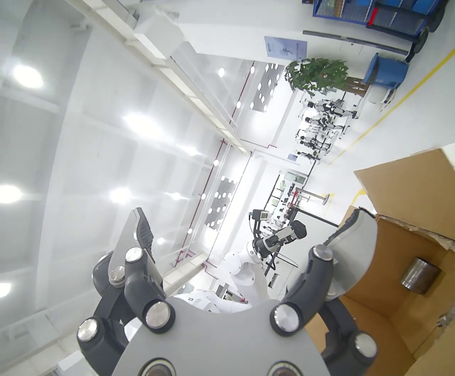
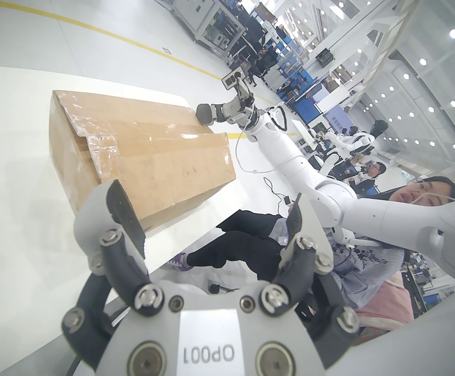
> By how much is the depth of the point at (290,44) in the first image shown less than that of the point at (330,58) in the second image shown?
11.5 ft
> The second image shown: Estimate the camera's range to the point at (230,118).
1.5 ft
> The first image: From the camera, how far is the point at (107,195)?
10.7 ft
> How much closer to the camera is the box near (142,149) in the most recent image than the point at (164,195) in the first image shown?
13.7 ft
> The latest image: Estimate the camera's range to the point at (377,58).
16.4 ft
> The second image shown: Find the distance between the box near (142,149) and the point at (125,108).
0.3 ft
